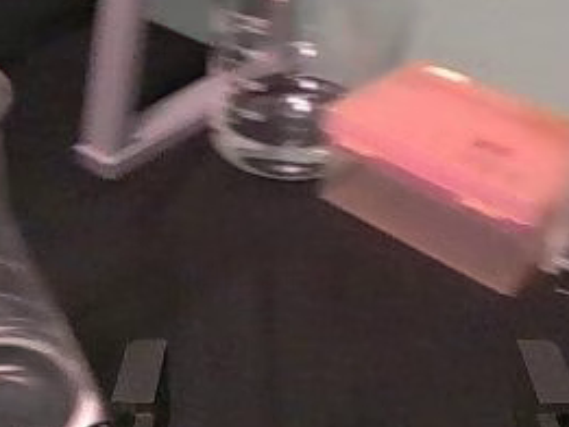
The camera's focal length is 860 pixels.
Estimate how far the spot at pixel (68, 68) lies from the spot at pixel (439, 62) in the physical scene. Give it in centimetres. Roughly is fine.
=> approximately 24 cm
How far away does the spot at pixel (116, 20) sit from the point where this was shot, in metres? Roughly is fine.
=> approximately 0.42 m
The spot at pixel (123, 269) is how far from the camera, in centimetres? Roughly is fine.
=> approximately 40 cm
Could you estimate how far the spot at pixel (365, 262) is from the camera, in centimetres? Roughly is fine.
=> approximately 41 cm
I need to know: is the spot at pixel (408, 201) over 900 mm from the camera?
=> no
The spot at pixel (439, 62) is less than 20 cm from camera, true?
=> no
